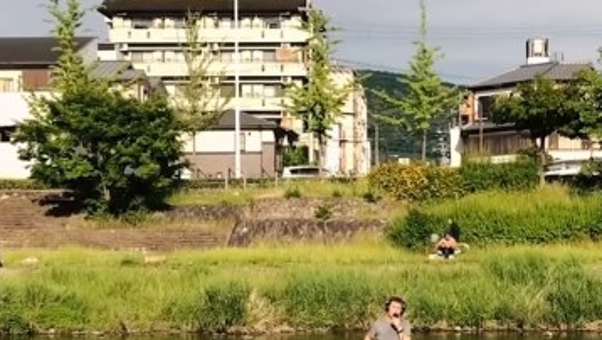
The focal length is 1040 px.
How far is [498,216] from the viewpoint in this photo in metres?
43.8

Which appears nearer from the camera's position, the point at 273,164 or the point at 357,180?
the point at 357,180

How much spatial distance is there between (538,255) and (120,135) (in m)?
26.1

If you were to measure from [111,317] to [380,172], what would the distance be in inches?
925

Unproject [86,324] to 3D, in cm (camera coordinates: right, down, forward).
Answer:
(-589, 425, 2934)

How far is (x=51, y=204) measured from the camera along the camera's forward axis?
175 ft

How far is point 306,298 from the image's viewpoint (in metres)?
28.9

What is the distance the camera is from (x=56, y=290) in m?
30.0

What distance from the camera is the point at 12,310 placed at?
29274 mm

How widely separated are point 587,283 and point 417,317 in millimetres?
4800

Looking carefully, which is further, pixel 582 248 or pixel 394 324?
pixel 582 248

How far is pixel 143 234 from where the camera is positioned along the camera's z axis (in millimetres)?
47532

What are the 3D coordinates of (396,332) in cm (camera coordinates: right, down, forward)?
(140, 239, 1524)

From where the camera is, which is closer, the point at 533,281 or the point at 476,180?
the point at 533,281

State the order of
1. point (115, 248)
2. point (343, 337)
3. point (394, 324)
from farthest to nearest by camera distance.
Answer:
point (115, 248)
point (343, 337)
point (394, 324)

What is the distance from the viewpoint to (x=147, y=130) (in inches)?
2015

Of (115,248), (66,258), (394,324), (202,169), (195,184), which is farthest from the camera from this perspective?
(202,169)

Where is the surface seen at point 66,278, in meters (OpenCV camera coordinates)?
(-6.87, 3.19, 31.32)

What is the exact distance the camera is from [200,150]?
243 ft

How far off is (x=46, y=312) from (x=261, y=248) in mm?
13480

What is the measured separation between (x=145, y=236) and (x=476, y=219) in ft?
48.7

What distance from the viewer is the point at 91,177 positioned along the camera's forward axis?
5053 centimetres

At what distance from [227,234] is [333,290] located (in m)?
18.4
